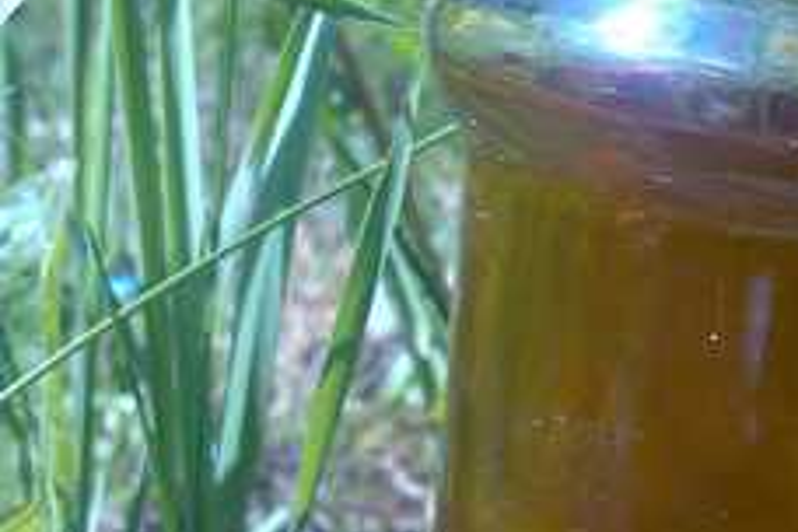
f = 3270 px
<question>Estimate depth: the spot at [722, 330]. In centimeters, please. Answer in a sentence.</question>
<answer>Seen from the camera, the spot at [722, 330] lies at a depth of 34.8 centimeters.</answer>
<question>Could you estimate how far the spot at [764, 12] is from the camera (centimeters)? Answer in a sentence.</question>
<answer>The spot at [764, 12] has a depth from the camera of 34.2 centimeters.</answer>
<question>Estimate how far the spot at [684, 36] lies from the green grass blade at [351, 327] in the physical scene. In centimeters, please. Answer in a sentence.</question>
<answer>The Euclidean distance from the green grass blade at [351, 327] to the spot at [684, 36] measures 5.7 centimeters.</answer>
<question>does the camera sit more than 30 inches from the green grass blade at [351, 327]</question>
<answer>No</answer>
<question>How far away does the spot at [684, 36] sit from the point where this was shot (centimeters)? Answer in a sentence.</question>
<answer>From the lens, the spot at [684, 36] is about 34.1 centimeters away.</answer>
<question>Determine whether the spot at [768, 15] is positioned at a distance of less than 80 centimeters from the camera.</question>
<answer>Yes</answer>
